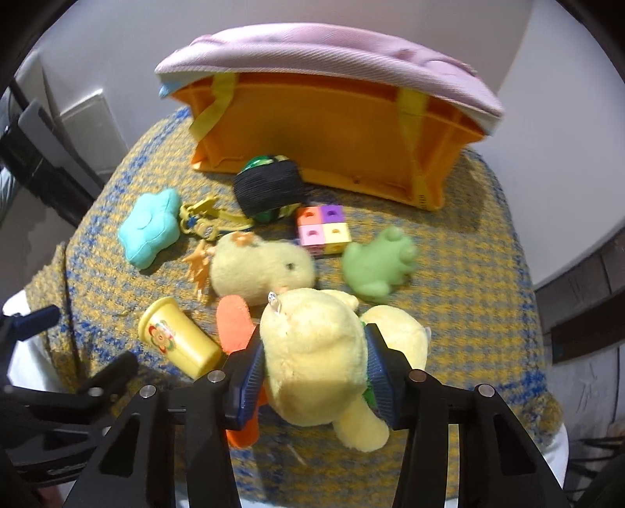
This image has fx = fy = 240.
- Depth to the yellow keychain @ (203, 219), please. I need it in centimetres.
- 20 cm
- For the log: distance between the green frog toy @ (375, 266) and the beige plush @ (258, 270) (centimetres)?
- 9 cm
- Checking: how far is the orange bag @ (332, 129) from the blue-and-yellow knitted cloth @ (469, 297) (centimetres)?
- 20 cm
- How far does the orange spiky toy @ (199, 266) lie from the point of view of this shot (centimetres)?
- 17 cm
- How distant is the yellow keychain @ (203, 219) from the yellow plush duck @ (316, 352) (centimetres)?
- 16 cm
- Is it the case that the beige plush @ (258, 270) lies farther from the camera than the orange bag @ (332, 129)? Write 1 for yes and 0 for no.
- 0
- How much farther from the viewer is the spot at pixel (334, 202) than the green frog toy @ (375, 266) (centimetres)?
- 5 cm
